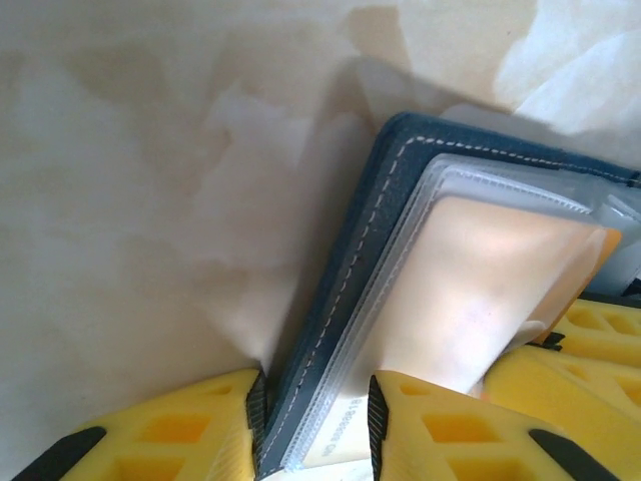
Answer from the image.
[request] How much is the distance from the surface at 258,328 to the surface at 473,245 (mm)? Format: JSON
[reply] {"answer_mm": 49}
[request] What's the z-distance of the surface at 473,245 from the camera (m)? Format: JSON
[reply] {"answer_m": 0.084}
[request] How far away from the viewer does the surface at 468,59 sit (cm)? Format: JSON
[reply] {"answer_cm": 7.0}
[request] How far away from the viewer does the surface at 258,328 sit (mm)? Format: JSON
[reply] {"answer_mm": 83}
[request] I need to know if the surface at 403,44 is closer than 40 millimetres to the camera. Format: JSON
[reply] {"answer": false}
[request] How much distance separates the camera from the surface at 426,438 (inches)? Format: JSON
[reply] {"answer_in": 2.4}
